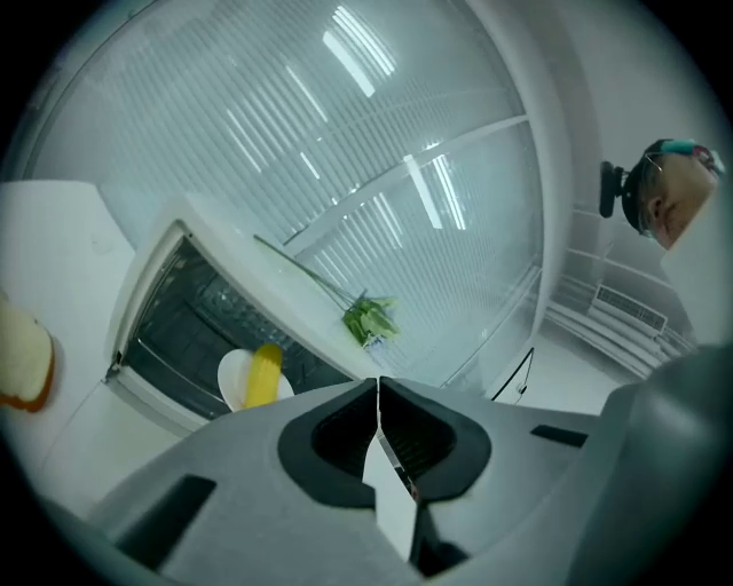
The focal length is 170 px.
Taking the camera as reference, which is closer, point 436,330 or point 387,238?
point 387,238

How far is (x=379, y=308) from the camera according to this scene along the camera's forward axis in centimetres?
34.2

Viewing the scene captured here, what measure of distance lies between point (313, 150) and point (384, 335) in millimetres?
445

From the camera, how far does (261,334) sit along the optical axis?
38.4 centimetres

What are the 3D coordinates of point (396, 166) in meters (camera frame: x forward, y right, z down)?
(0.413, 0.071, -0.352)

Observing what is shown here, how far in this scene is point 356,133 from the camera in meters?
0.341

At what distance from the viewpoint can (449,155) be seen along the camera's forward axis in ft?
1.492

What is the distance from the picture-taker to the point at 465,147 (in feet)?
1.517

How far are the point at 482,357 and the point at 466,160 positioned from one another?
1.204m

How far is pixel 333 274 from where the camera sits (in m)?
0.463

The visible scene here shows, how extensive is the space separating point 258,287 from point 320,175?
1.174 feet

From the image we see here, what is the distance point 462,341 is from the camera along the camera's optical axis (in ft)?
2.853

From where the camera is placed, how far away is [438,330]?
0.737m

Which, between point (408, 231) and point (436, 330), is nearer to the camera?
point (408, 231)

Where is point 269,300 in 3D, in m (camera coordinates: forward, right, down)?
(0.135, -0.087, 0.006)

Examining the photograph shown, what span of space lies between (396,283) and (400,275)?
2.8 centimetres

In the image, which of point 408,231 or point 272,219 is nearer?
point 272,219
